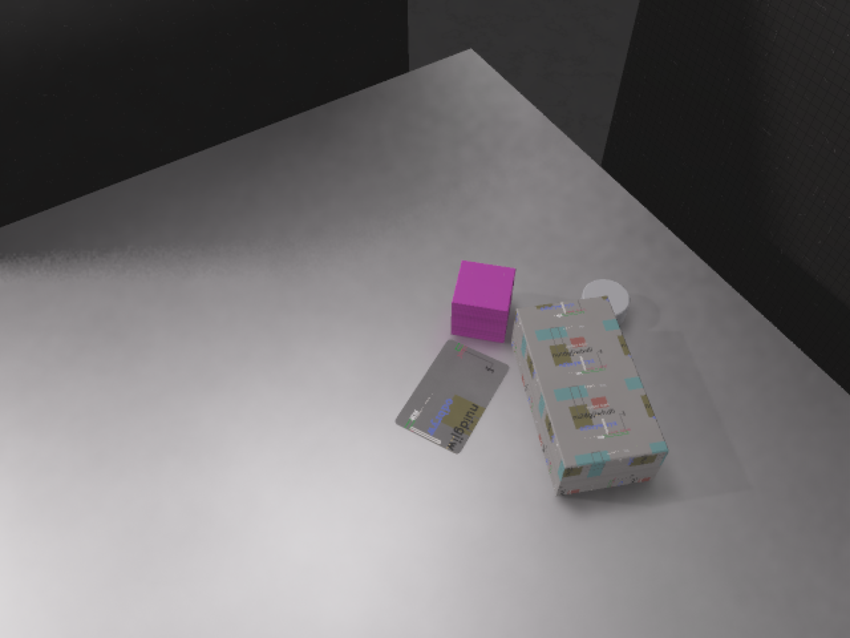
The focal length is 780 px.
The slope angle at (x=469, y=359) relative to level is 0°.
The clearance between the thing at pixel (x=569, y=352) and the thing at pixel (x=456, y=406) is 0.007 m.
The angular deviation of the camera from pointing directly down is 36°.
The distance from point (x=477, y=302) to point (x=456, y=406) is 0.079 m.
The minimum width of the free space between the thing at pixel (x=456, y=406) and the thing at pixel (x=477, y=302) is 0.005 m.
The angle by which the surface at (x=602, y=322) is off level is 0°.
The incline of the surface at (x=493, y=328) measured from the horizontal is 90°.
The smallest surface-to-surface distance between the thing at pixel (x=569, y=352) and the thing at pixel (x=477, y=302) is 0.005 m.
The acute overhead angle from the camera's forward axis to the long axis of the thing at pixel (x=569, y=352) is 10°.
